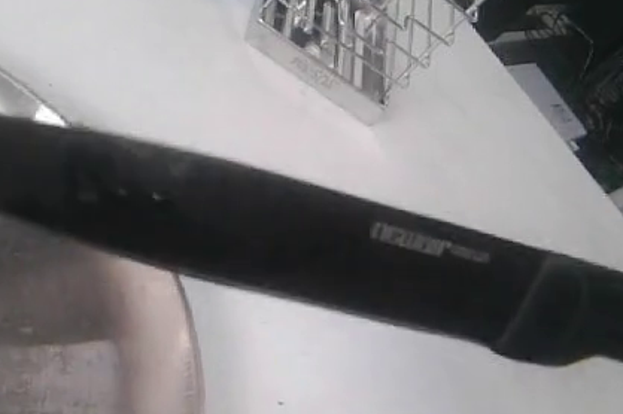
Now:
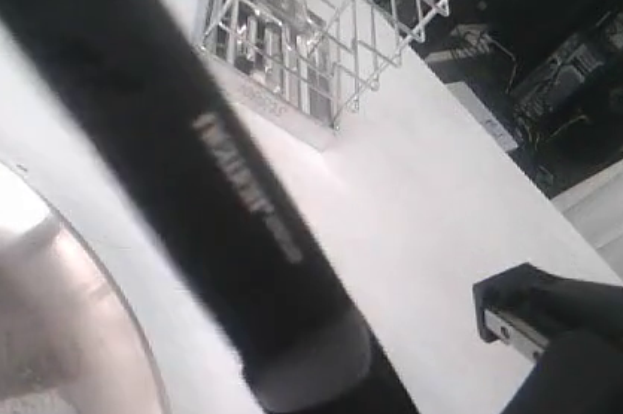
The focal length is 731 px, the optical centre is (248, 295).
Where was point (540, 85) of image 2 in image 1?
[616, 71]
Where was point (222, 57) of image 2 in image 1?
[279, 30]
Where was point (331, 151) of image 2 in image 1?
[380, 126]
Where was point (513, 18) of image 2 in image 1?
[594, 0]
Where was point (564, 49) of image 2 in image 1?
out of view
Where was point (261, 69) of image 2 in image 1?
[317, 42]
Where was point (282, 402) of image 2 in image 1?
moved
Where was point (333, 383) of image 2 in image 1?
moved
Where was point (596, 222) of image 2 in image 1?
out of view
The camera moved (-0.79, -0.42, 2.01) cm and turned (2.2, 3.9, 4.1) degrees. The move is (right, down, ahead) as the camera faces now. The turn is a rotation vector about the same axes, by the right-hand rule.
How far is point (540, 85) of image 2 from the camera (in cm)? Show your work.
In image 1: (616, 71)
Lens distortion: small
Corrected for the turn = (616, 71) rotated by (-2.2, -3.9, -4.1) degrees = (537, 85)
Parallax in x = 537 - 540 = -3 px, too small to triangulate
Depth ≈ 326.2 cm
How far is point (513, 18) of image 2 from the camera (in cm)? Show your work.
In image 1: (594, 0)
Lens distortion: small
Corrected for the turn = (594, 0) rotated by (-2.2, -3.9, -4.1) degrees = (511, 19)
Parallax in x = 511 - 513 = -2 px, too small to triangulate
Depth ≈ 311.7 cm
